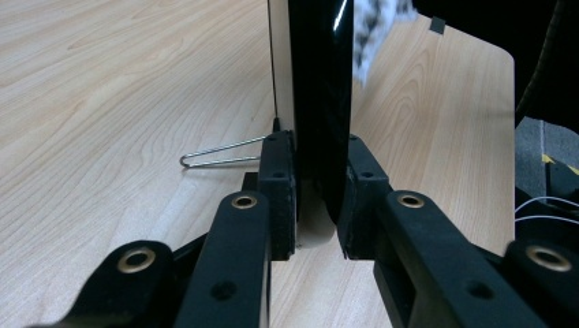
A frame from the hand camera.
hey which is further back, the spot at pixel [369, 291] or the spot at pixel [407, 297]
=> the spot at pixel [369, 291]
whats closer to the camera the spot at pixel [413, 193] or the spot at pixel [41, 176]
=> the spot at pixel [413, 193]
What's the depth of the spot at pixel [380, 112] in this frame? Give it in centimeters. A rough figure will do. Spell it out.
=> thirty centimetres
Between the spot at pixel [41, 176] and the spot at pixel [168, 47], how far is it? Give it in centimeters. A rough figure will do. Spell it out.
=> seventeen centimetres
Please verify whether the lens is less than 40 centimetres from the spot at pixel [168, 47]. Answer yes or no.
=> yes
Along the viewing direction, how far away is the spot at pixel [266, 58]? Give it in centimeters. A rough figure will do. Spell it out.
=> thirty-two centimetres
